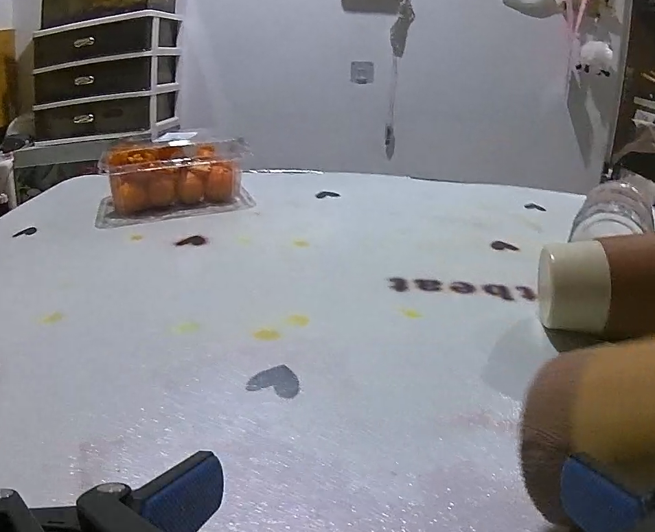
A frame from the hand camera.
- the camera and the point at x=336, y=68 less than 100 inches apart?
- Yep
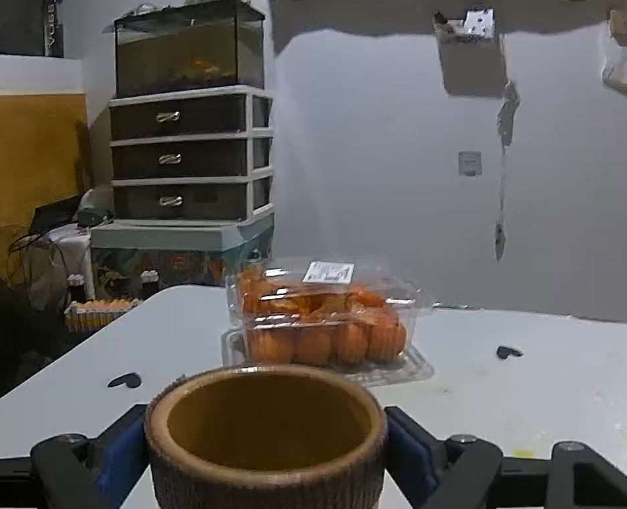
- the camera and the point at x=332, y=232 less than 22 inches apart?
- Nope
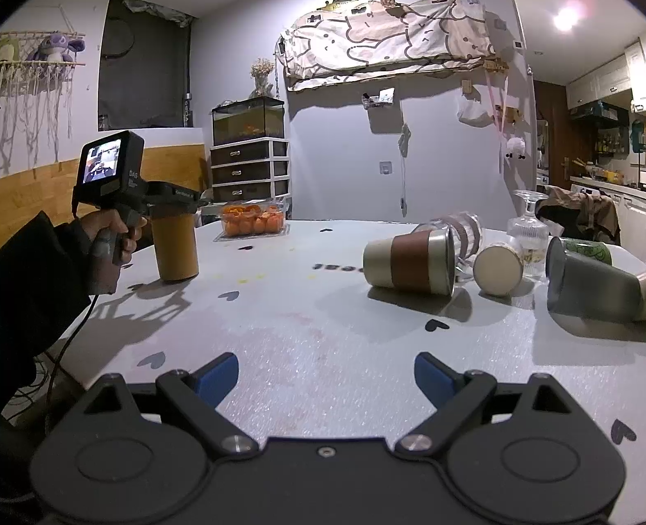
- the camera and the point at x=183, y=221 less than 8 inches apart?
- Nope
